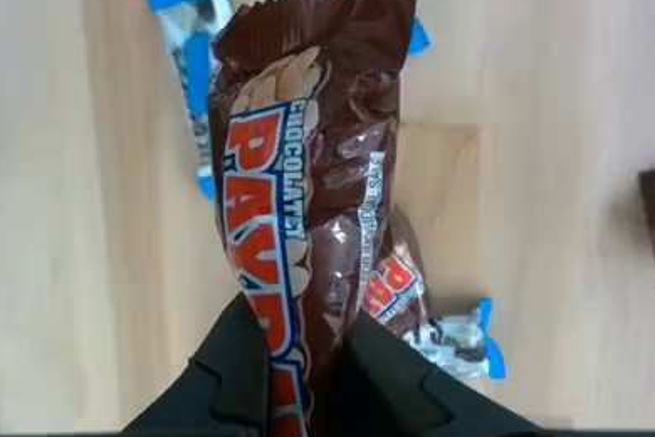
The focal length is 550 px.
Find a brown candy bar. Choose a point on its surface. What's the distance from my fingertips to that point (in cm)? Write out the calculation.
Where the fingertips would meet: pixel (312, 326), depth ≈ 10.9 cm
Brown candy bar: pixel (313, 46), depth ≈ 8.7 cm
Forward = object depth − fingertip depth = 8.7 − 10.9 = -2.2 cm
Right of the fingertips ≈ -0.2 cm
Down from the fingertips ≈ -4.8 cm
Total distance = √(forward² + right² + down²) = √((-2.2)² + (-0.2)² + (-4.8)²) = 5.3 cm
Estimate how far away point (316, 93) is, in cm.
8.4
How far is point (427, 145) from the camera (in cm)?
22.2
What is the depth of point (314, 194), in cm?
8.2
